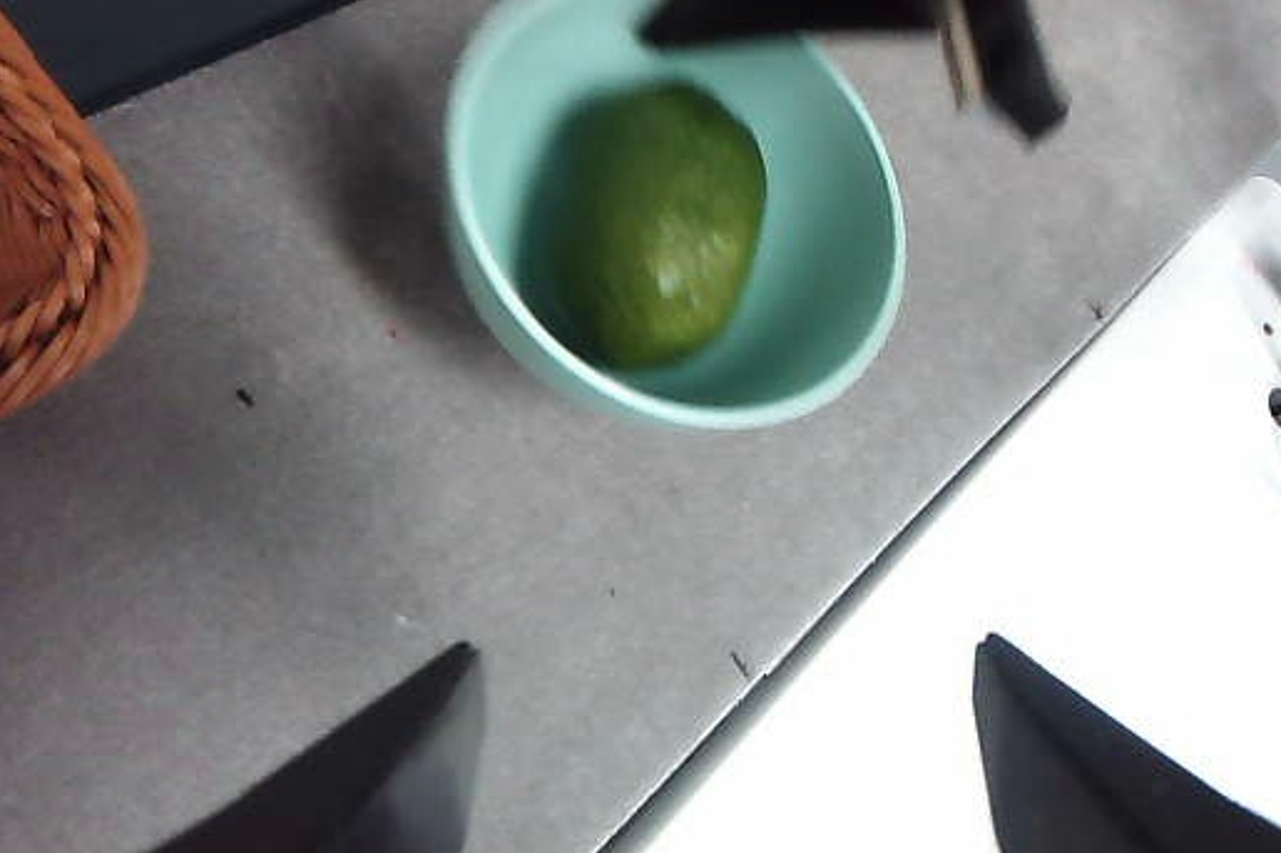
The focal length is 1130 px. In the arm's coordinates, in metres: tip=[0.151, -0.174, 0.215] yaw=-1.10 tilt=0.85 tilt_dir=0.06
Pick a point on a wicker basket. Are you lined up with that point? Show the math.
Wicker basket: at (31, 235)
Spot straight below the gripper: (420, 797)
Error right in the picture ≈ -0.102 m
Error up in the picture ≈ 0.107 m
Picture right, in the arm's axes = (cos(yaw), sin(yaw)) = (cos(-1.10), sin(-1.10)) = (0.454, -0.891)
Picture up, in the arm's axes = (-sin(yaw), cos(yaw)) = (0.891, 0.454)
Move = error right * picture right + error up * picture up = -0.102 * (0.454, -0.891) + 0.107 * (0.891, 0.454) = (0.049, 0.139) m
New position = tip + move = (0.151, -0.174) + (0.049, 0.139) = (0.200, -0.035) m
Distance to move = sqrt(0.049^2 + 0.139^2) = 0.147 m
Lined up (within 0.02 m)? 0.147 >= 0.02, so no
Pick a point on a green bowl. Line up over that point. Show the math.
Green bowl: at (809, 324)
Spot straight below the gripper: (420, 797)
Error right in the picture ≈ 0.093 m
Error up in the picture ≈ 0.131 m
Picture right, in the arm's axes = (cos(yaw), sin(yaw)) = (cos(-1.10), sin(-1.10)) = (0.454, -0.891)
Picture up, in the arm's axes = (-sin(yaw), cos(yaw)) = (0.891, 0.454)
Move = error right * picture right + error up * picture up = 0.093 * (0.454, -0.891) + 0.131 * (0.891, 0.454) = (0.159, -0.023) m
New position = tip + move = (0.151, -0.174) + (0.159, -0.023) = (0.310, -0.197) m
Distance to move = sqrt(0.159^2 + (-0.023)^2) = 0.161 m
Lined up before the move (within 0.02 m)? 0.161 >= 0.02, so no
